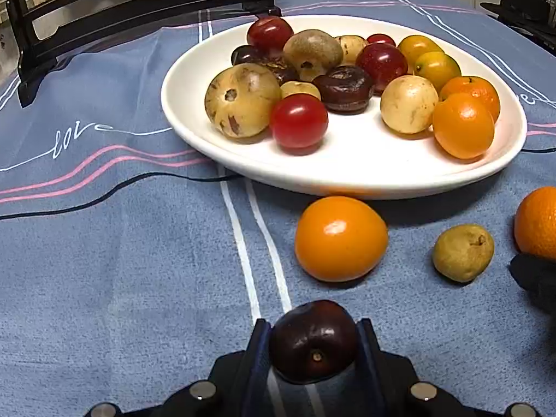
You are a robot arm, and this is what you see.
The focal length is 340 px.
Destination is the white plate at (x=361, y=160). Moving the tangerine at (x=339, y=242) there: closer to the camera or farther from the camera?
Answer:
farther
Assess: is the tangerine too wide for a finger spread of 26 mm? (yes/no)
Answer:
yes
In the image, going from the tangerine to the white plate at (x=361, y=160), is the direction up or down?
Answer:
up
